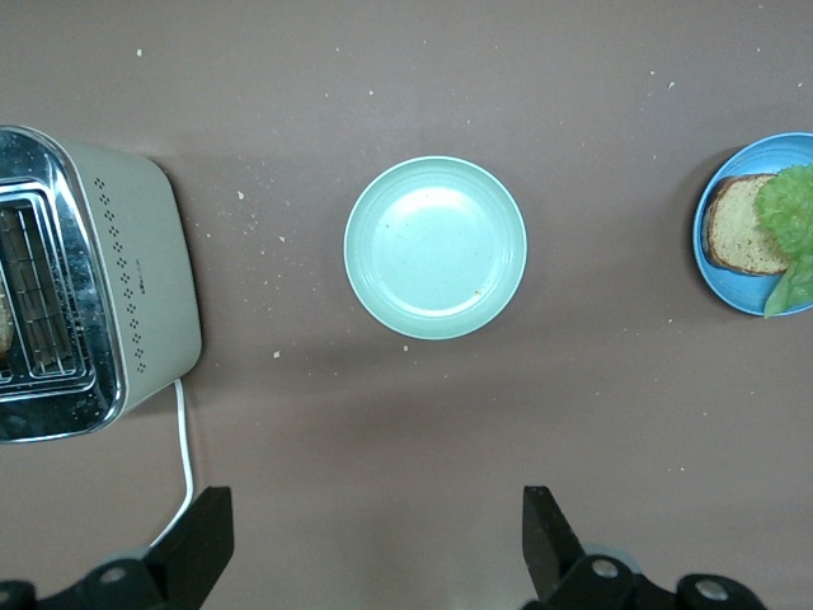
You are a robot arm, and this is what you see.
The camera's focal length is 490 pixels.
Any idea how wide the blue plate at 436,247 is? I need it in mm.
The blue plate at 436,247: about 197 millimetres.
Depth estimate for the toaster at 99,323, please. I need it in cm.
Roughly 38.6 centimetres.
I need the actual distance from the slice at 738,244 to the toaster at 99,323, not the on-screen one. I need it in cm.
Estimated: 63.0 centimetres.
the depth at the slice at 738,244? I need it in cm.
53.7 centimetres.
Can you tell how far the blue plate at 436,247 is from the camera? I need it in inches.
Maybe 21.7 inches.
